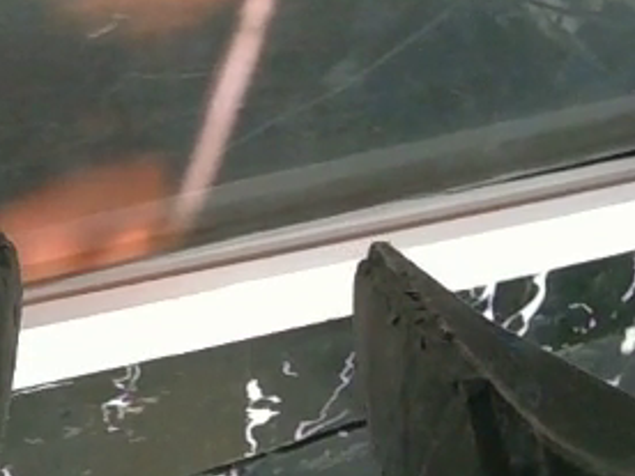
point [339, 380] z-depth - 33.1 cm
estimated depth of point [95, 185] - 21.5 cm
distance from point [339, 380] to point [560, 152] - 10.6 cm
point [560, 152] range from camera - 27.4 cm
